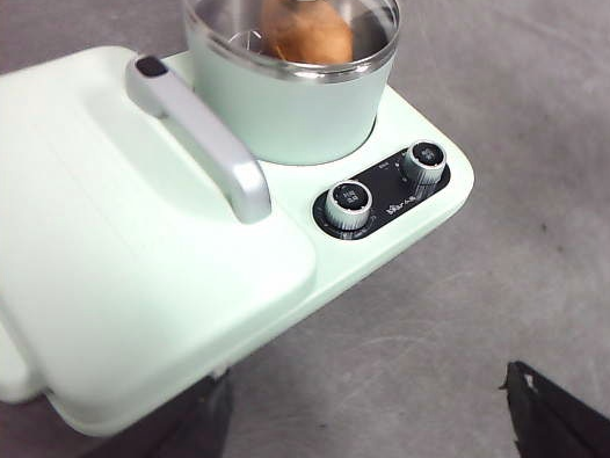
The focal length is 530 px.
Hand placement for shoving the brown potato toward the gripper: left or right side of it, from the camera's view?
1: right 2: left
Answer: 2
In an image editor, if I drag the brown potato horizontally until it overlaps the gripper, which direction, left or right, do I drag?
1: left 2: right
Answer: 2
